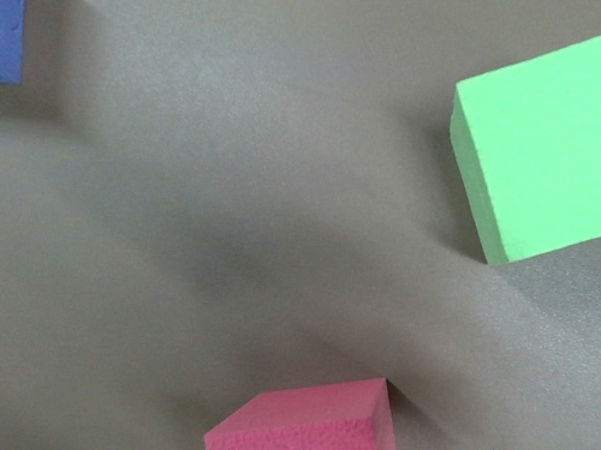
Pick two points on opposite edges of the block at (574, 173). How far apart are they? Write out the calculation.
Physical size: about 5.9 cm
Edge pixels: (540, 57), (594, 237)
Apparent size = sqrt((594 - 540)^2 + (237 - 57)^2) = 188 px
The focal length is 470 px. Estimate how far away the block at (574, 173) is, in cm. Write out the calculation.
Depth = focal length * physical size / apparent size = 470 * 5.9 / 188 = 14.8 cm
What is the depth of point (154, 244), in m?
0.222
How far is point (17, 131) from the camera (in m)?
0.229
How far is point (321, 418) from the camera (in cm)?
15.8
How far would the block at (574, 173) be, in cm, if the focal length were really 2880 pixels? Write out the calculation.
Depth = focal length * physical size / apparent size = 2880 * 5.9 / 188 = 90.4 cm
